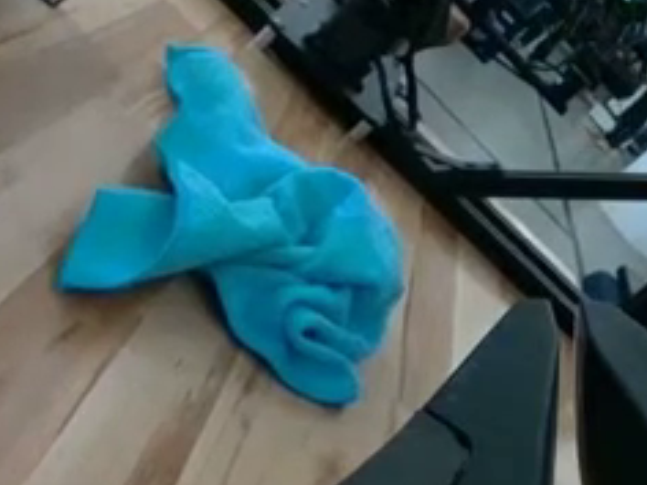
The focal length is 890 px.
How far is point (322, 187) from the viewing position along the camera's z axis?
48.8 cm

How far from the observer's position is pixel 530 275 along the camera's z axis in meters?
0.800

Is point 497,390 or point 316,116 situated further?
point 316,116

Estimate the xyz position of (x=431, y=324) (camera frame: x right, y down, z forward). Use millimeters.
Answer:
(74, 55, 601)

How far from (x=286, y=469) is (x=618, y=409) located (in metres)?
0.319

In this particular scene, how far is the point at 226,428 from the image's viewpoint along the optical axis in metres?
0.377

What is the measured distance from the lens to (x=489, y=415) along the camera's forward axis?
0.073 metres

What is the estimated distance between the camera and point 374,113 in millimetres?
760

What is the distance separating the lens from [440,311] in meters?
0.629

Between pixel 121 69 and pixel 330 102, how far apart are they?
0.259 meters

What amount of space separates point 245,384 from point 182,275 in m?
0.060

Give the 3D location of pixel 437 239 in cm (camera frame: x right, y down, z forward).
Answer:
(9.4, -0.2, 72.7)

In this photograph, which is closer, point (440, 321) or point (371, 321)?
point (371, 321)

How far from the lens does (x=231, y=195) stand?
47.2 centimetres

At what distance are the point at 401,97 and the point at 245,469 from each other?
0.486 m

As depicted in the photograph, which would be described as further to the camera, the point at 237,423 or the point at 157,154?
the point at 157,154

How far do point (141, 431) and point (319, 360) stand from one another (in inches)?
4.54

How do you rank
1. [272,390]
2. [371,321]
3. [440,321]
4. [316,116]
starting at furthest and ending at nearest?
[316,116], [440,321], [371,321], [272,390]

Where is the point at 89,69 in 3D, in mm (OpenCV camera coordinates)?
(-121, -93, 499)

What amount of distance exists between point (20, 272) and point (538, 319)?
292 mm

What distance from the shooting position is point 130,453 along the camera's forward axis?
0.333m

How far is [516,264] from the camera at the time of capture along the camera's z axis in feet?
2.618

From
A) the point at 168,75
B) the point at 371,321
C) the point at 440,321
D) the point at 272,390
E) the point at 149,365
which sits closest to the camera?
the point at 149,365
